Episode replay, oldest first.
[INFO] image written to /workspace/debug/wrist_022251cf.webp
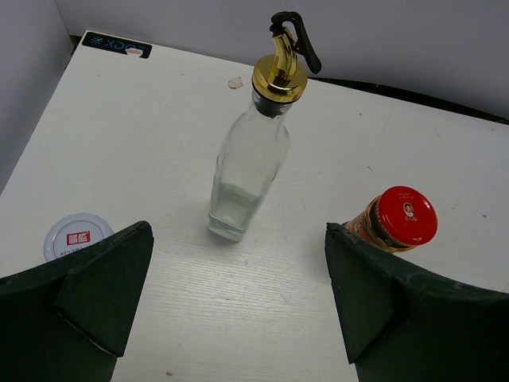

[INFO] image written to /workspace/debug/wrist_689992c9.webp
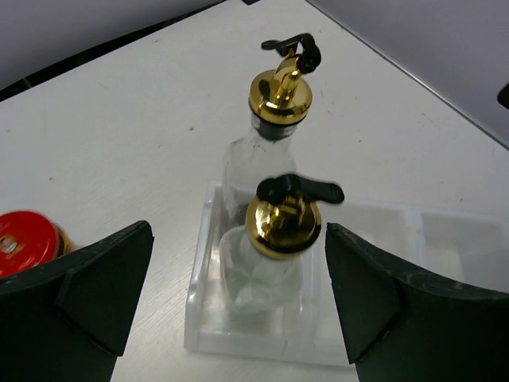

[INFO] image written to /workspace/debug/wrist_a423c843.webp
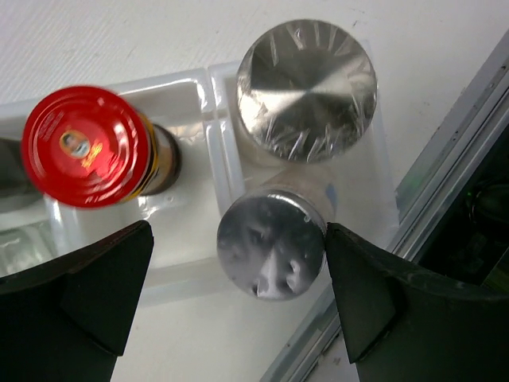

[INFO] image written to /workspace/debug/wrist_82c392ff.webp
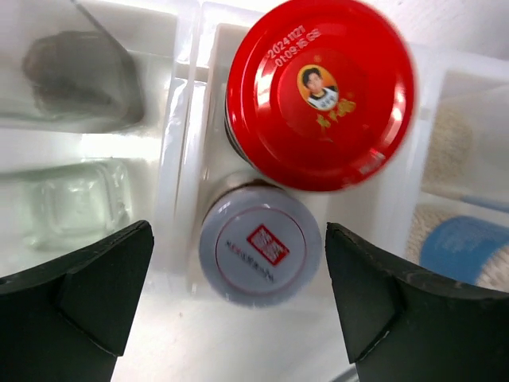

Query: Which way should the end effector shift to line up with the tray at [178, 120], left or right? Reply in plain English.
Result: I'd say left.
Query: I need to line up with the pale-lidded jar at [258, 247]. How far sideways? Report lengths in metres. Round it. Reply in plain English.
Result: Maybe 0.01 meters right.
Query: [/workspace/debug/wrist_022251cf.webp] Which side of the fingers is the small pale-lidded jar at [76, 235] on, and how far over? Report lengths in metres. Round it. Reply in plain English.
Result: For the small pale-lidded jar at [76, 235]: 0.16 meters left.
